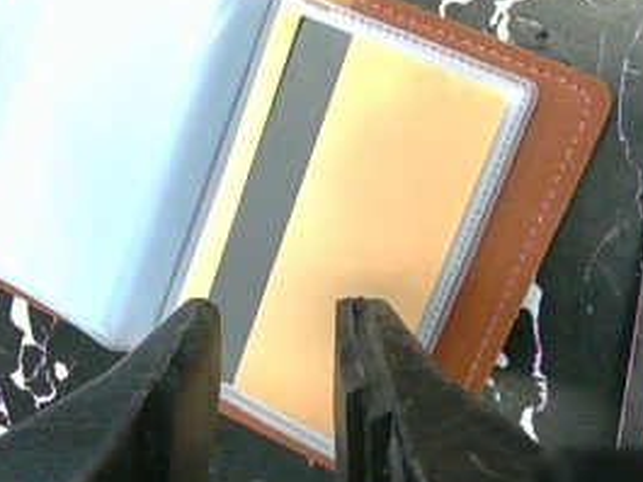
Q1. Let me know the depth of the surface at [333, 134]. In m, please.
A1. 0.203 metres

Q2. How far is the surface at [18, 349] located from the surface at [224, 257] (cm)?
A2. 7.3 centimetres

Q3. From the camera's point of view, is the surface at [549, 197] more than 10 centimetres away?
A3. yep

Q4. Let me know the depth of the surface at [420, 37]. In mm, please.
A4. 197 millimetres

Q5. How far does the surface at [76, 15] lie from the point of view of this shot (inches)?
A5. 8.5 inches

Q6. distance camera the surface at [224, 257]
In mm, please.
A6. 217 millimetres

